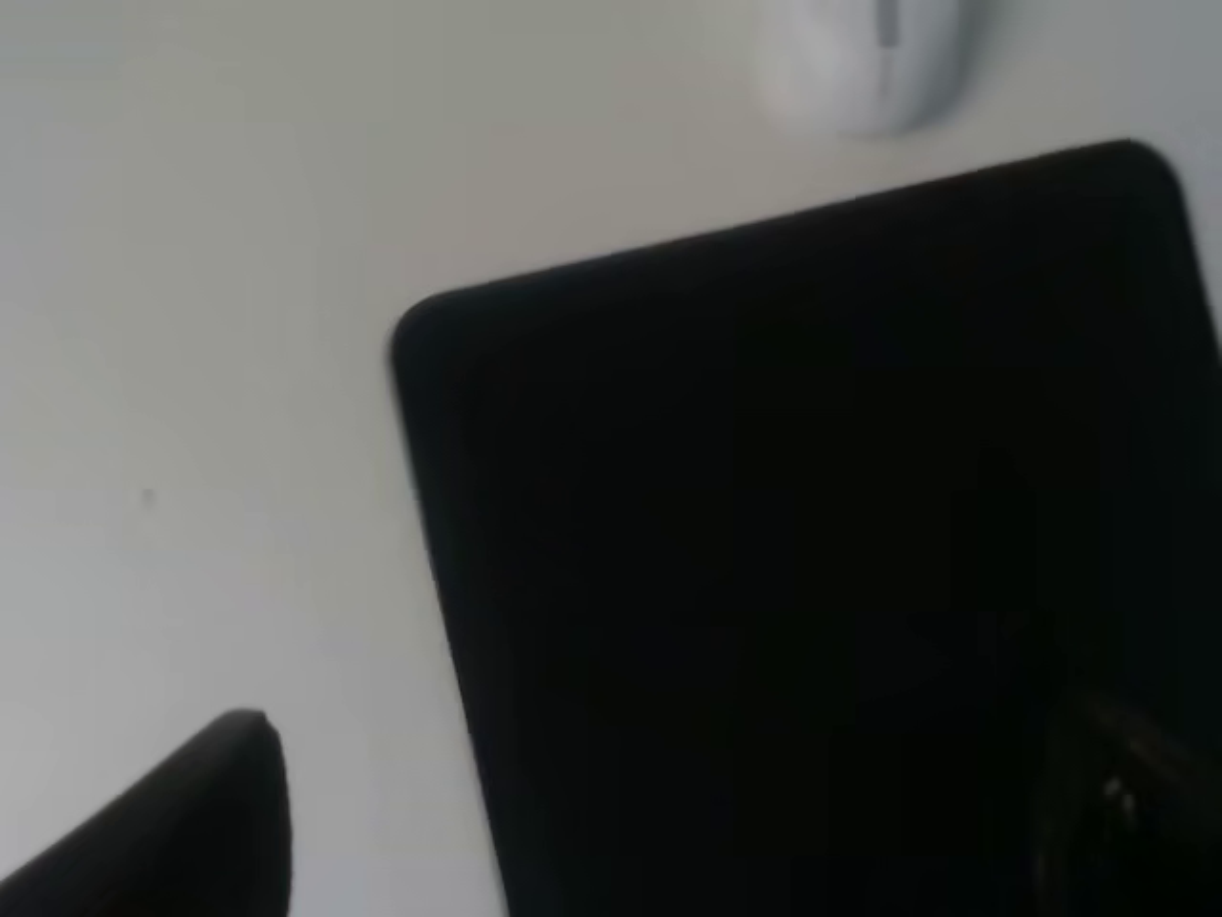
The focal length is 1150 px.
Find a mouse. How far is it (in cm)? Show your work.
Position in the image: (877, 58)
Endpoints: (766, 67), (967, 67)
Span in pixels = 967 - 766 = 201 px
Real span ≈ 6.0 cm
Depth = focal length × real span / span in pixels = 1150 × 6.0 / 201 = 34.3 cm
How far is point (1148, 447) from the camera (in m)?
0.34
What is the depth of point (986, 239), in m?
0.34
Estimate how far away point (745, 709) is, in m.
0.32
